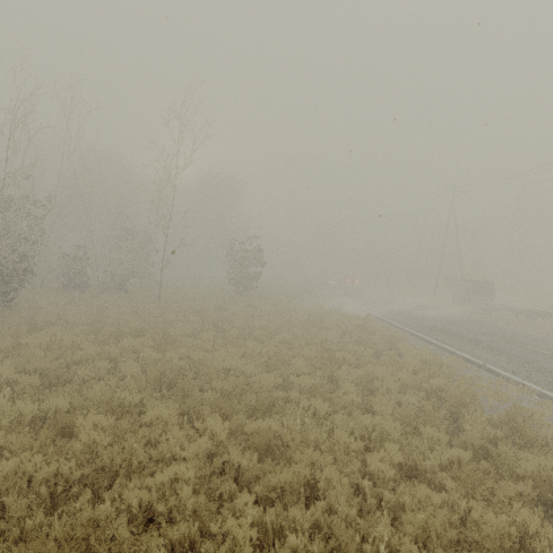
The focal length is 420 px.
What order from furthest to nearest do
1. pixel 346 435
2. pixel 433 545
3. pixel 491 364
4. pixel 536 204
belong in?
pixel 536 204, pixel 491 364, pixel 346 435, pixel 433 545

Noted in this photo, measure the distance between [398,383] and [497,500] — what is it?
4.75 metres

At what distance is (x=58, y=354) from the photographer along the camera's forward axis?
12135 millimetres

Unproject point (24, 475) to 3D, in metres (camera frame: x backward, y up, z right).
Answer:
(-6.08, -2.79, -3.59)

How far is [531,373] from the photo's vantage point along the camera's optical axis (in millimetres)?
14204

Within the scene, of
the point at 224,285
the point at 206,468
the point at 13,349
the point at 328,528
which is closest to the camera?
the point at 328,528

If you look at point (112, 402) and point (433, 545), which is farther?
point (112, 402)

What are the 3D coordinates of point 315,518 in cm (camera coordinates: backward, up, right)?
(-580, -305, 46)

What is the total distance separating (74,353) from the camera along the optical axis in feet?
40.3

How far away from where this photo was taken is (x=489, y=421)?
9582mm

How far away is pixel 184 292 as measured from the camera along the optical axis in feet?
104

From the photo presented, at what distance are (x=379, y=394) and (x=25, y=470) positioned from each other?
288 inches

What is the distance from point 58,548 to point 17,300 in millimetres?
19771

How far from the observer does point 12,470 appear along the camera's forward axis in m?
5.62

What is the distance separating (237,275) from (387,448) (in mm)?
25578

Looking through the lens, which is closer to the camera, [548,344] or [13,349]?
[13,349]

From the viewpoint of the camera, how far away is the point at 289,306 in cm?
2794

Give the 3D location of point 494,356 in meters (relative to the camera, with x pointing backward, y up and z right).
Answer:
(-16.51, -2.83, 7.94)

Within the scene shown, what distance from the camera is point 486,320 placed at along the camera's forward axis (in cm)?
2853

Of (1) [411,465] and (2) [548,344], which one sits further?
(2) [548,344]

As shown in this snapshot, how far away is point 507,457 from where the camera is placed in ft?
24.1

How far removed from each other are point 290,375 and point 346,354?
11.4 ft
